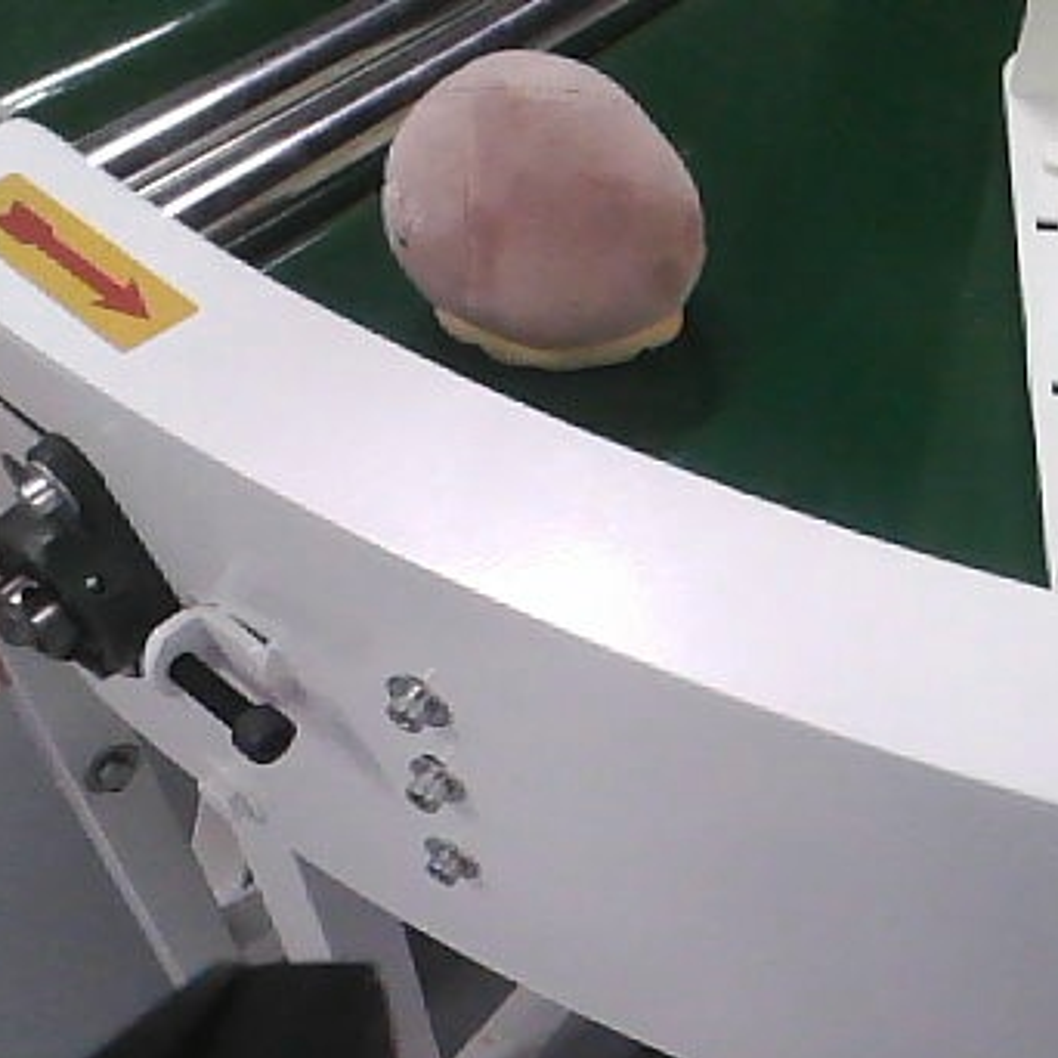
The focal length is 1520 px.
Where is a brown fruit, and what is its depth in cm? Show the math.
Location: (549, 199)
Opposite edges: (449, 78), (638, 354)
Size in pixels = √((638 − 449)² + (354 − 78)²) = 335 px
Real size ≈ 9.0 cm
Distance = focal length × real size / size in pixels = 1520 × 9.0 / 335 = 40.8 cm
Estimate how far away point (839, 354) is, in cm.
46.7
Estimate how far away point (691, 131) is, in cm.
53.8
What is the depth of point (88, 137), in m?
0.532
